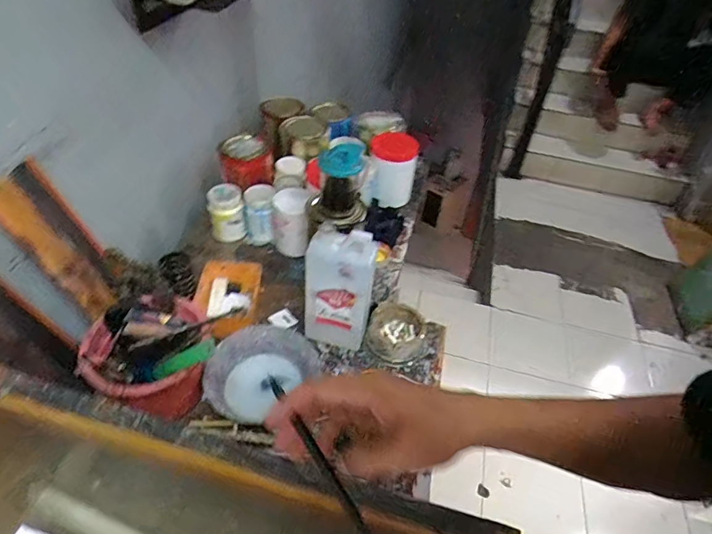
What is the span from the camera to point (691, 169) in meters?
2.083

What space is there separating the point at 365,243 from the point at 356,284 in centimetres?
6.3

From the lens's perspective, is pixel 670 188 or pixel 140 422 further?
pixel 670 188

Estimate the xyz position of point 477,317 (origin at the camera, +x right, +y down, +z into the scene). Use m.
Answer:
(0.511, 0.214, 1.900)

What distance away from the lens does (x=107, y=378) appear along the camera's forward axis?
53.6cm

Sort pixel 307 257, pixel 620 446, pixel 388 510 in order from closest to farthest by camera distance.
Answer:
1. pixel 620 446
2. pixel 388 510
3. pixel 307 257

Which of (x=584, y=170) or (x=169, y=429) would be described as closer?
(x=169, y=429)

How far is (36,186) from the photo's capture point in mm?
609

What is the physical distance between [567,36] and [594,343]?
4.178 feet

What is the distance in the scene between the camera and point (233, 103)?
3.788 feet

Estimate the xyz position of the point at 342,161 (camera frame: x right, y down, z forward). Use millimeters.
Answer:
(-22, -167, 718)

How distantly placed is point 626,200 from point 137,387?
2325mm

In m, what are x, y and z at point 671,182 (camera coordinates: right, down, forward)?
(1.565, -0.421, 2.246)

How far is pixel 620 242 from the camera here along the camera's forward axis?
2.312 m

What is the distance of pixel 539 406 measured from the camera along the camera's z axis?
14.34 inches

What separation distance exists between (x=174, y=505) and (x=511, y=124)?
2.502 metres

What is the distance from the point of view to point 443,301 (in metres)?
1.903

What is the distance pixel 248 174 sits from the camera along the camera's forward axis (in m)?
0.898

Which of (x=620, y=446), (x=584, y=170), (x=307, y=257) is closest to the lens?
(x=620, y=446)

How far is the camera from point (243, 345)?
0.677m

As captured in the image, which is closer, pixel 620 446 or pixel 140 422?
pixel 620 446

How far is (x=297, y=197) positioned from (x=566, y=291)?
4.886 ft

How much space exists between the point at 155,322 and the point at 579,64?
227.3cm
